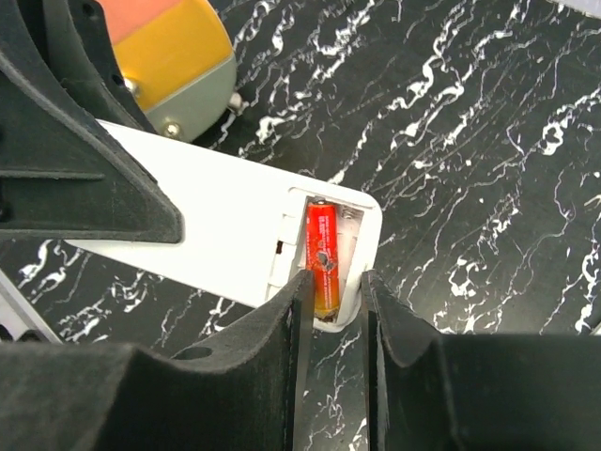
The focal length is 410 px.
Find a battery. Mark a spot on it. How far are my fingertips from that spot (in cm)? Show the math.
Where the fingertips would meet: at (335, 278), depth ~ 14.9 cm
Battery: at (321, 210), depth ~ 14.4 cm
Forward = object depth - fingertip depth = 14.4 - 14.9 = -0.5 cm
Right of the fingertips ~ -0.5 cm
Down from the fingertips ~ -2.4 cm
Total distance = sqrt(forward**2 + right**2 + down**2) = sqrt((-0.5)**2 + (-0.5)**2 + (-2.4)**2) = 2.5 cm
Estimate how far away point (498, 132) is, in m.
0.473
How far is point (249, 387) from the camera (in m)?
0.074
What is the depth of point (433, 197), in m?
0.460
